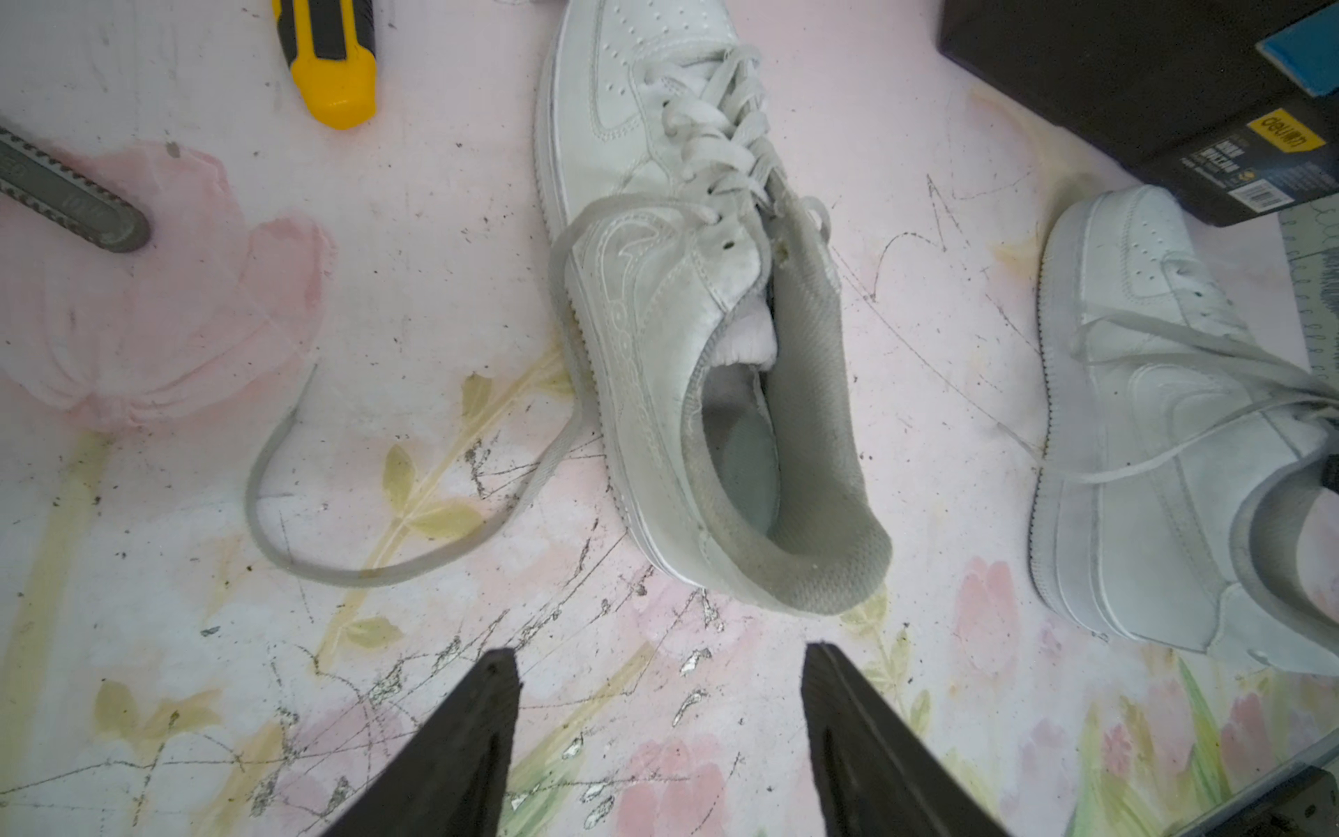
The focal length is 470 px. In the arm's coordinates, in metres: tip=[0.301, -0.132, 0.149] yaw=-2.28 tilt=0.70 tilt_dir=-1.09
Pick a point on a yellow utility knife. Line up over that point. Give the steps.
Yellow utility knife: pixel (328, 39)
Spot straight below the gripper: (576, 572)
Offset right in the picture: about -0.110 m
Offset up in the picture: about 0.207 m
Picture right, in the arm's axes = (cos(yaw), sin(yaw)) = (cos(-2.28), sin(-2.28)) = (-0.651, -0.759)
Picture up, in the arm's axes = (-sin(yaw), cos(yaw)) = (0.759, -0.651)
Move = offset right * picture right + offset up * picture up = -0.110 * (-0.651, -0.759) + 0.207 * (0.759, -0.651) = (0.229, -0.051) m
New position = tip + move = (0.301, -0.132) + (0.229, -0.051) = (0.530, -0.183) m
Length of the move = sqrt(0.229^2 + (-0.051)^2) = 0.235 m
Lined up before the move (within 0.02 m)? 0.235 >= 0.02, so no
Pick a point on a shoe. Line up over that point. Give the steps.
Shoe: pixel (1192, 440)
Spot straight below the gripper: (576, 572)
Offset right in the picture: about 0.310 m
Offset up in the picture: about 0.058 m
Picture right, in the arm's axes = (cos(yaw), sin(yaw)) = (cos(-2.28), sin(-2.28)) = (-0.651, -0.759)
Picture up, in the arm's axes = (-sin(yaw), cos(yaw)) = (0.759, -0.651)
Move = offset right * picture right + offset up * picture up = 0.310 * (-0.651, -0.759) + 0.058 * (0.759, -0.651) = (-0.158, -0.273) m
New position = tip + move = (0.301, -0.132) + (-0.158, -0.273) = (0.143, -0.405) m
Length of the move = sqrt((-0.158)^2 + (-0.273)^2) = 0.315 m
Lined up before the move (within 0.02 m)? 0.315 >= 0.02, so no
